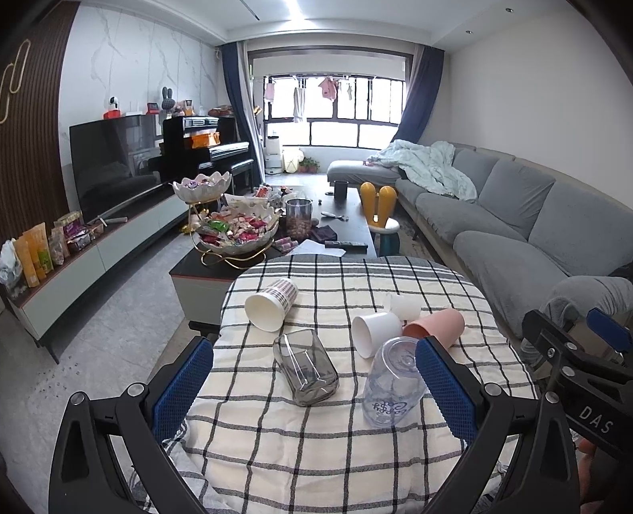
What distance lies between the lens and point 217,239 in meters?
0.73

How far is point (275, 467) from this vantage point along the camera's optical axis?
0.680ft

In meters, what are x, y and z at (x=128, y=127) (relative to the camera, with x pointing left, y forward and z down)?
(1.559, 1.380, -1.108)

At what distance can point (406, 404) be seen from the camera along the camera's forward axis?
0.22 m

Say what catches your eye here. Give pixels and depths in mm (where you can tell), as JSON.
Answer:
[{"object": "dark coffee table", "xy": [344, 233], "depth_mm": 1030}, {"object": "pink cup", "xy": [436, 326], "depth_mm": 336}, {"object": "TV cabinet", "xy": [96, 244]}, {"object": "checked tablecloth", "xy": [317, 448], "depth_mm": 235}, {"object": "small white cup", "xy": [405, 306], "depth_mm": 425}, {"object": "snack bowl stand", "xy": [233, 233], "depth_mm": 776}]

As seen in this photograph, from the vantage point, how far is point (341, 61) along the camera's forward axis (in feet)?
10.28

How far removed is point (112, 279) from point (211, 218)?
1239 millimetres

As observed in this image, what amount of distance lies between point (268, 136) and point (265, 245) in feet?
14.47

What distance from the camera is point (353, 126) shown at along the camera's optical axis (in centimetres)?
421.8

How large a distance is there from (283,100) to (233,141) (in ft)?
5.03

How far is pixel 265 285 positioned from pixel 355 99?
14.954ft

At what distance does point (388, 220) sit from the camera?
1.61 metres

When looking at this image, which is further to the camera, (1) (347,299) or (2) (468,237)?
(2) (468,237)

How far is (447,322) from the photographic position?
35.1 cm

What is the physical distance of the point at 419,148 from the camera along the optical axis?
245.5cm

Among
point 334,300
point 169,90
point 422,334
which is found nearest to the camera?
point 422,334

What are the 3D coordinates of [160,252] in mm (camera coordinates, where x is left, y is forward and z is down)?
(1286, 1730, -53)

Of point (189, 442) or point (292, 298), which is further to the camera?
point (292, 298)
